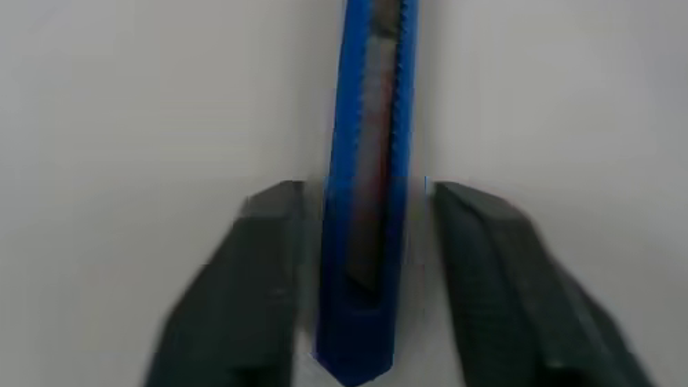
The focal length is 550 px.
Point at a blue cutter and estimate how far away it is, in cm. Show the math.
Location: (372, 86)
Edge pixels: (335, 102), (412, 108)
Apparent size = √((412 − 335)² + (108 − 102)²) = 77 px
Actual size ≈ 1.5 cm
Distance from the camera = focal length × actual size ÷ apparent size = 550 × 1.5 ÷ 77 = 10.7 cm
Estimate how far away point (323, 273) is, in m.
0.101
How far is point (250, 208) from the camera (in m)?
0.087
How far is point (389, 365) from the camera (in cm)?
9.8
